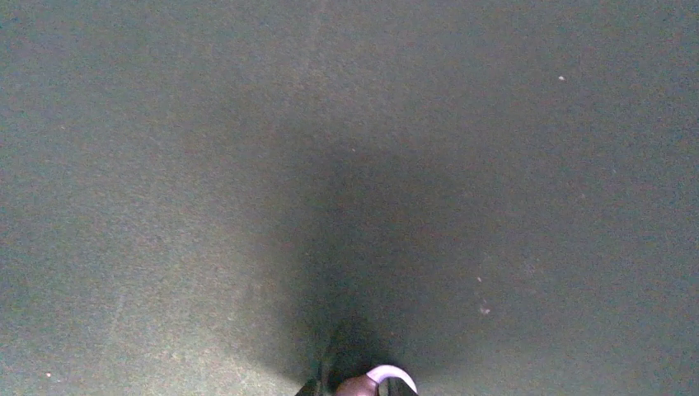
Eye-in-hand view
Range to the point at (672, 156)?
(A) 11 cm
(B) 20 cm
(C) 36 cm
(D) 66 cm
A
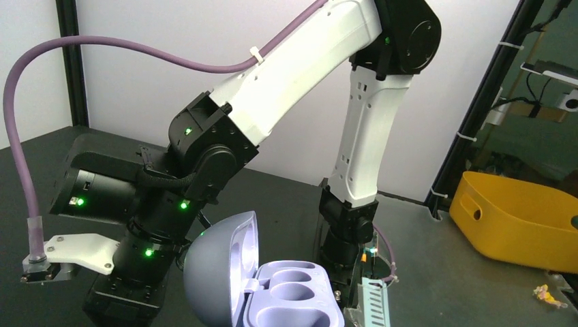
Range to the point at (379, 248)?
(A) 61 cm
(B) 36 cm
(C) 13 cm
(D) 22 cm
A
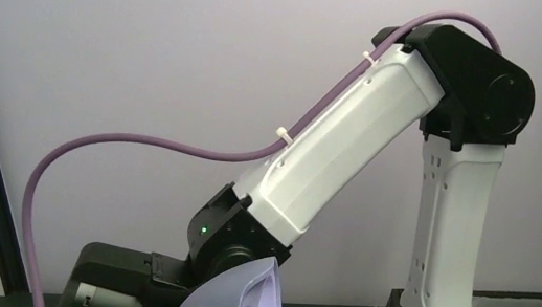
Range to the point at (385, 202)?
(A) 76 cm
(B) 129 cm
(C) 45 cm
A
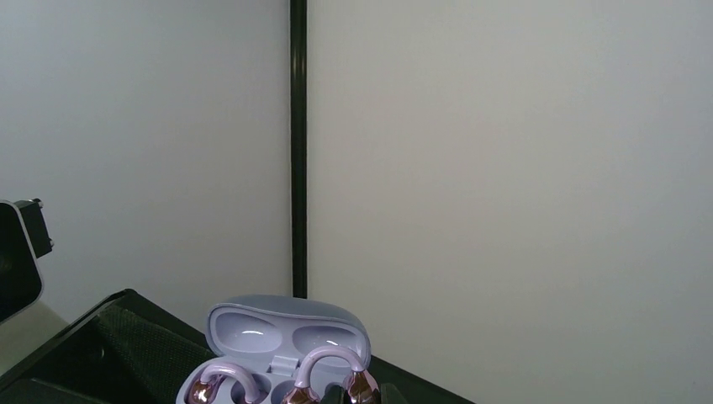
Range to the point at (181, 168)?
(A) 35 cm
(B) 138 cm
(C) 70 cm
C
